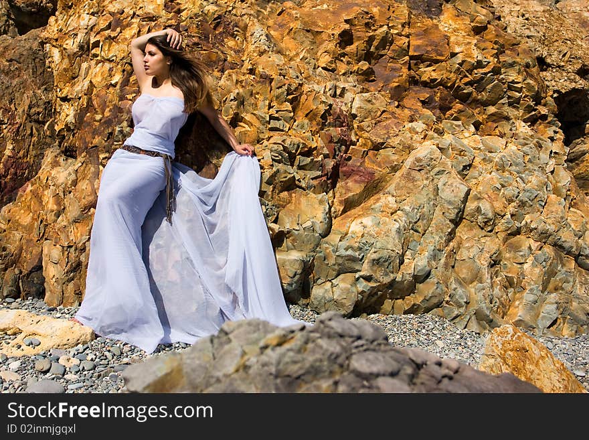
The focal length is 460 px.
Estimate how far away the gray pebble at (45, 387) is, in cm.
323.2
